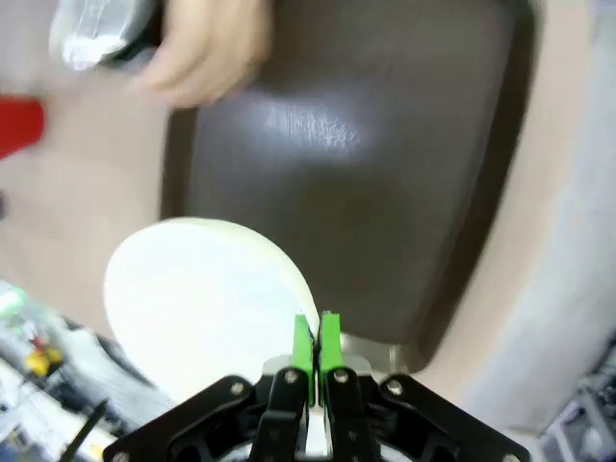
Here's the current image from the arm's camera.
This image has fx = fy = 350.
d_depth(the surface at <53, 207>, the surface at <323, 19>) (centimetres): 12
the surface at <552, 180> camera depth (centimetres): 26
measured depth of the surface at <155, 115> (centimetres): 30
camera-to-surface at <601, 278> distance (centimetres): 114
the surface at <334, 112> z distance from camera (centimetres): 27
